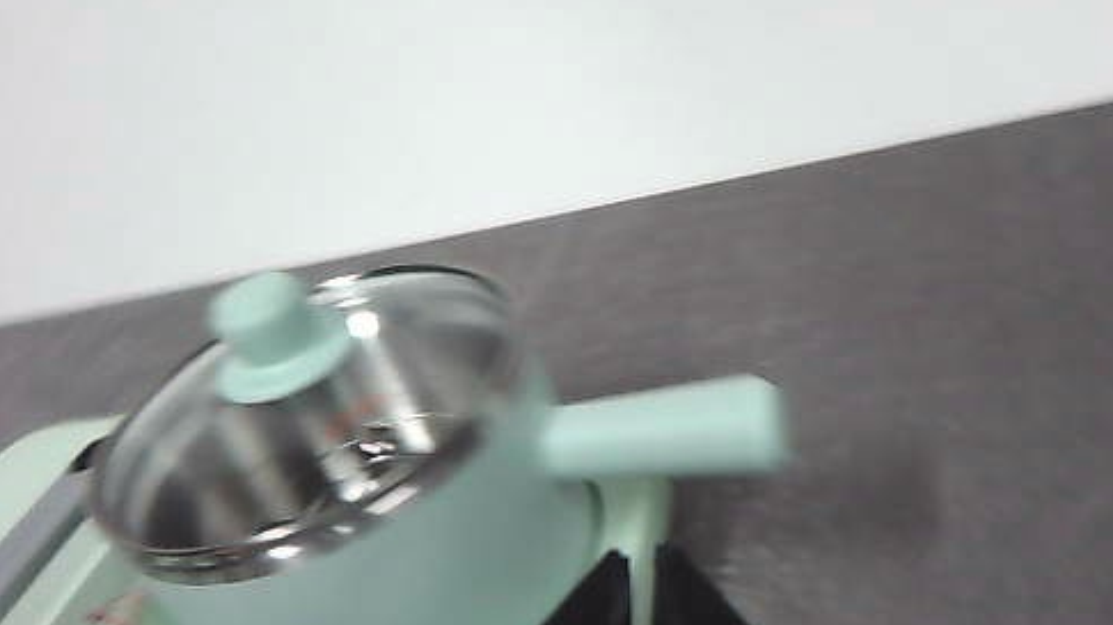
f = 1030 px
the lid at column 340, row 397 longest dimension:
15.1 cm
